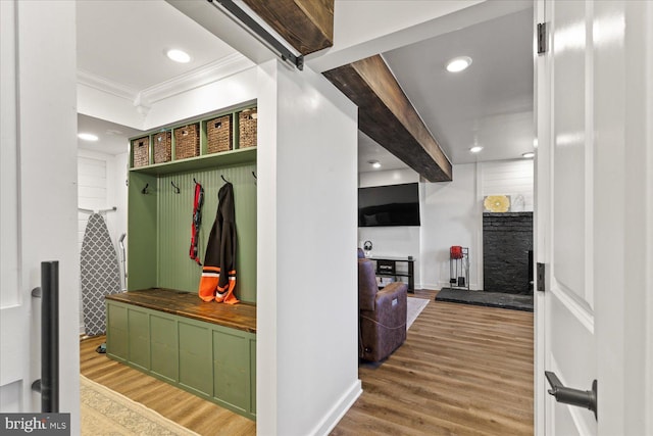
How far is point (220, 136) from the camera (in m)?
2.414
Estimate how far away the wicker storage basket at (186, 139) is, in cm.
261.5
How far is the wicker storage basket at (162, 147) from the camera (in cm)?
284.0
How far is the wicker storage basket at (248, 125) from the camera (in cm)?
224.0
